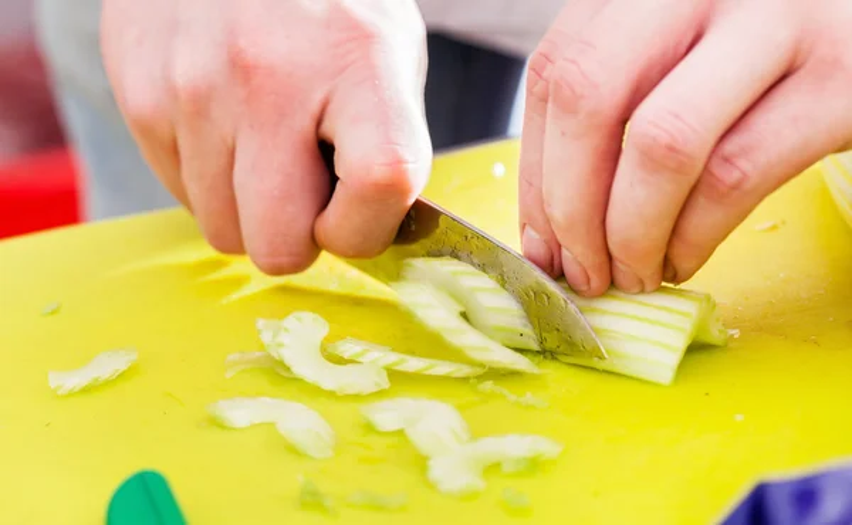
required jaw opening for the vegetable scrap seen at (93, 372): 0.3 in
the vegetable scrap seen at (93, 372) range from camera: 18.0 in
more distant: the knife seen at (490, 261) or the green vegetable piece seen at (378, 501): the knife
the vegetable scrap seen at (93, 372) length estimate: 1.1 in
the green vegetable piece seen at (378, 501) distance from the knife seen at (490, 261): 3.7 in
